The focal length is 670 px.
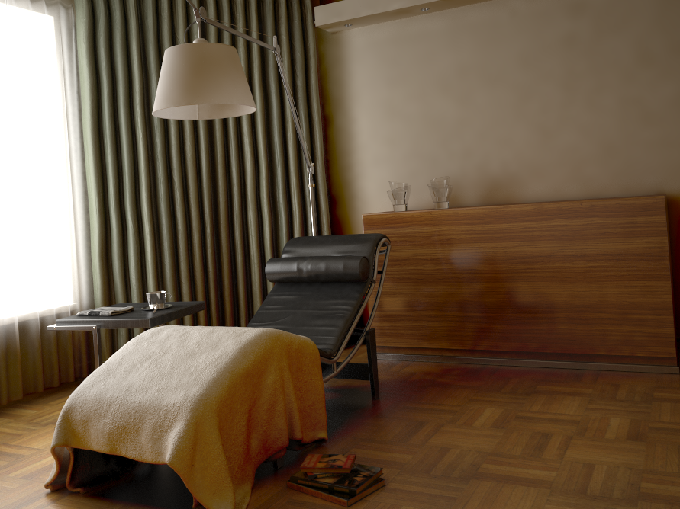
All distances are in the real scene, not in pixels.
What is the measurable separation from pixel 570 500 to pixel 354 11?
3189 mm

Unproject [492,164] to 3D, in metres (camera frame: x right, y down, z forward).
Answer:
(0.95, -0.57, 4.19)

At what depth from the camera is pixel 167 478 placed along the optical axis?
255 centimetres

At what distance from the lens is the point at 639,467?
2.38 m

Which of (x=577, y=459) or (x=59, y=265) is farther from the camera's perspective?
(x=59, y=265)

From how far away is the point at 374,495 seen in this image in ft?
7.53

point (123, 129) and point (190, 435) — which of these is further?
point (123, 129)

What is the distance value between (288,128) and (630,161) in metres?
2.10

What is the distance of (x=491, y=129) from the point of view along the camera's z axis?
164 inches

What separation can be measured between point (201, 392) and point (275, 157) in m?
2.42

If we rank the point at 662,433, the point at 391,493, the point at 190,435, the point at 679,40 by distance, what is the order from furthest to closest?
the point at 679,40, the point at 662,433, the point at 391,493, the point at 190,435

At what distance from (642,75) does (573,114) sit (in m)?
0.42

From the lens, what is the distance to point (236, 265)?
442cm

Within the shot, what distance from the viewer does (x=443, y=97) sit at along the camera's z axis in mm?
4290

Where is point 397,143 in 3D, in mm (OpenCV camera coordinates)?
(382, -741, 4462)

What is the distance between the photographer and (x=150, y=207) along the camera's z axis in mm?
4126

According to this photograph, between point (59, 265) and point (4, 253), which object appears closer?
point (4, 253)

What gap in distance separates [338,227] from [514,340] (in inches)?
59.1

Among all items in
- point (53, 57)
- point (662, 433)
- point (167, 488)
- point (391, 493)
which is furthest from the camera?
point (53, 57)

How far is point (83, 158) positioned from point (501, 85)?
2.62 metres

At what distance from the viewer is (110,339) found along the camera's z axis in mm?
4149

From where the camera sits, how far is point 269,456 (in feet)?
8.25

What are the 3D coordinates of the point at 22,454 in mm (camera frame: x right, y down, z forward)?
(-1350, 848, 2921)
